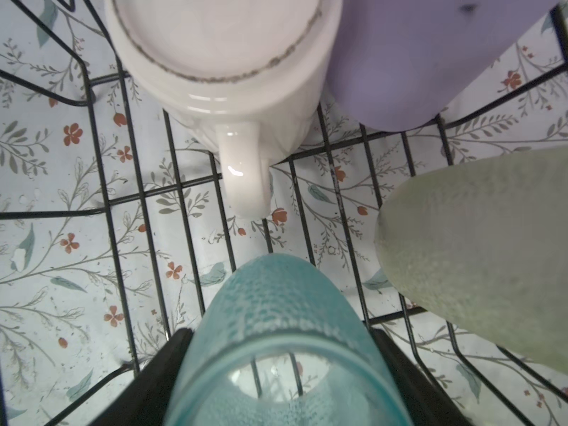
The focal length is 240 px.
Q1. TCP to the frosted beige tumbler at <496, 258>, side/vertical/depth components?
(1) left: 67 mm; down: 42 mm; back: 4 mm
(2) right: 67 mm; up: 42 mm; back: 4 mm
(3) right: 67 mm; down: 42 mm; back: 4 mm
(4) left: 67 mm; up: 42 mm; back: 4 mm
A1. (2)

